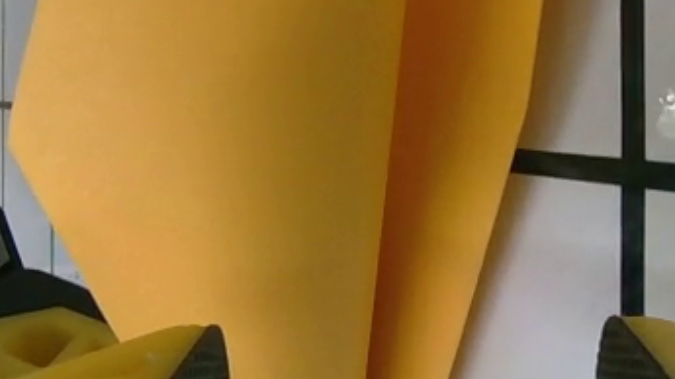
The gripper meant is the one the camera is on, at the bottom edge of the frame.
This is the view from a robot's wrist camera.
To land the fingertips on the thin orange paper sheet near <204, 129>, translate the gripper 29 millimeters left, 18 millimeters up and 25 millimeters forward.
